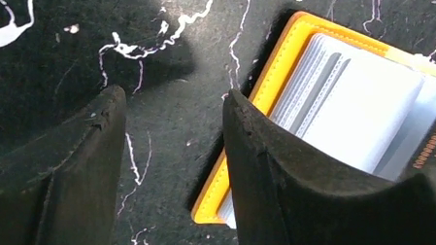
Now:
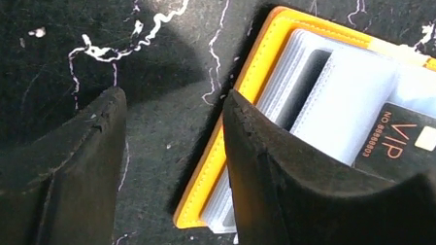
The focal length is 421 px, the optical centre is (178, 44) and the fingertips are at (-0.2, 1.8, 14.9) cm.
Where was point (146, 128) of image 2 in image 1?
[168, 124]
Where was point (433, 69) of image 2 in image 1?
out of view
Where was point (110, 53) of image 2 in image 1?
[137, 51]
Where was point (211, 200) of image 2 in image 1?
[228, 197]
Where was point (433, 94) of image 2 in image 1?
out of view
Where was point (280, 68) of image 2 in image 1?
[299, 70]
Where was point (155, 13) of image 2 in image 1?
[180, 14]
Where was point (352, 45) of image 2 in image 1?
[370, 52]
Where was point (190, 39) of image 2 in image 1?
[212, 40]
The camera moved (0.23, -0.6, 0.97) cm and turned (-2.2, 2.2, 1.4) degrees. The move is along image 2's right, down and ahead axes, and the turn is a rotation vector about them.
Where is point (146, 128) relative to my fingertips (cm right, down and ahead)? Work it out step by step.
In image 1: (168, 124)
Lens distortion: small
Corrected for the turn = (168, 124) rotated by (2.2, -2.2, -1.4) degrees = (154, 108)
Shift in y = 108 − 128 = -20 px
Pixels from centre = 108 − 44 = 64 px
Depth = (focal length × move down − pixels from centre × move ahead) ÷ shift = (421 × (-0.6) − 64 × 0.97) ÷ (-20) = (-252.6 − 62.08) ÷ (-20) = -314.68 ÷ (-20) = 15.7 cm
Right of the camera = (x − centre x) × depth ÷ focal length = (146 − 178) × 15.7 ÷ 421 = -1.2 cm
Down from the camera = (y − centre y) × depth ÷ focal length = (128 − 44) × 15.7 ÷ 421 = 3.1 cm
From the fingertips = (right, down, depth) − fingertips = (-1.2, 3.1, 15.7) − (-0.2, 1.8, 14.9) = (-1.0, 1.3, 0.8) cm
Between the fingers? maybe
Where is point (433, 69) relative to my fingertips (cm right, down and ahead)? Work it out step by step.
In image 1: out of view, so can't triangulate
Depth ≈ 20.4 cm
Right of the camera = (x − centre x) × depth ÷ focal length = (433 − 178) × 20.4 ÷ 421 = 12.4 cm
Down from the camera = (y − centre y) × depth ÷ focal length = (69 − 44) × 20.4 ÷ 421 = 1.2 cm
From the fingertips = (right, down, depth) − fingertips = (12.4, 1.2, 20.4) − (-0.2, 1.8, 14.9) = (12.6, -0.6, 5.5) cm
Between the fingers? no
